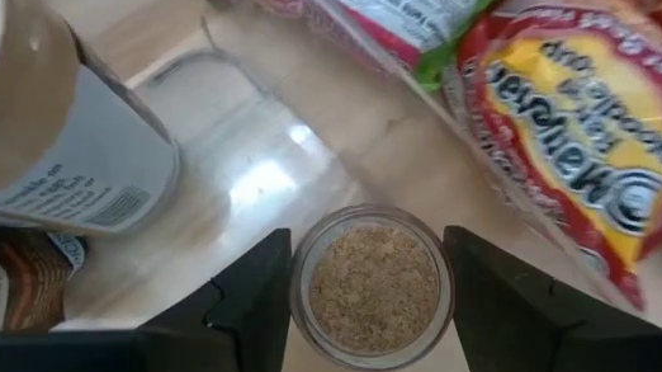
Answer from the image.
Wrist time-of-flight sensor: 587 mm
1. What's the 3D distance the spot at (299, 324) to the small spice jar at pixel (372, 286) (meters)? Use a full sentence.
From the spot at (299, 324) to the small spice jar at pixel (372, 286) it is 0.019 m.
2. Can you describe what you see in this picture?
A black gripper holds a round item with a speckled brown centre and a clear rim, above a pale surface with clear bins, colourful food packets and a labelled container nearby.
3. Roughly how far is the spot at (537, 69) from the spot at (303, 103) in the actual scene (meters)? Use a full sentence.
The spot at (537, 69) and the spot at (303, 103) are 0.100 m apart.
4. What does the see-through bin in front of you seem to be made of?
Clear plastic
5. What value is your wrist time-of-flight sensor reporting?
My wrist time-of-flight sensor reads 587 mm.
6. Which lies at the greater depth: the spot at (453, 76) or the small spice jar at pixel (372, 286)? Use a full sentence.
When the spot at (453, 76) and the small spice jar at pixel (372, 286) are compared by camera distance, the farther is the spot at (453, 76).
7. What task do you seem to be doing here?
Picking up or placing a small round item
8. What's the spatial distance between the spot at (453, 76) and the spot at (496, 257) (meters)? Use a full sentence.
The spot at (453, 76) and the spot at (496, 257) are 0.110 m apart.
